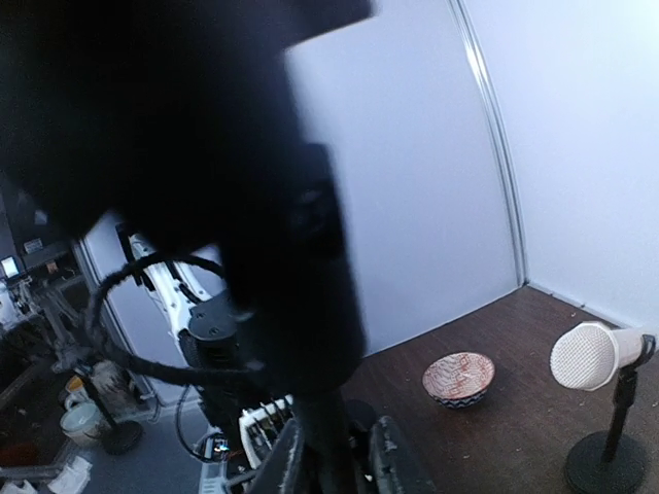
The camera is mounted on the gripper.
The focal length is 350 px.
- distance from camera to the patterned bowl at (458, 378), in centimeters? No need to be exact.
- 56 centimeters
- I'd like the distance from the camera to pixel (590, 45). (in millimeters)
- 436 millimeters
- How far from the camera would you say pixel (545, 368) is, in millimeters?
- 515 millimeters
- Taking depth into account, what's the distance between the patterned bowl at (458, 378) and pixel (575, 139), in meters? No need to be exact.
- 0.52 meters
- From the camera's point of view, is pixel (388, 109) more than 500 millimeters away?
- yes
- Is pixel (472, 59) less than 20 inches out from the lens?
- no
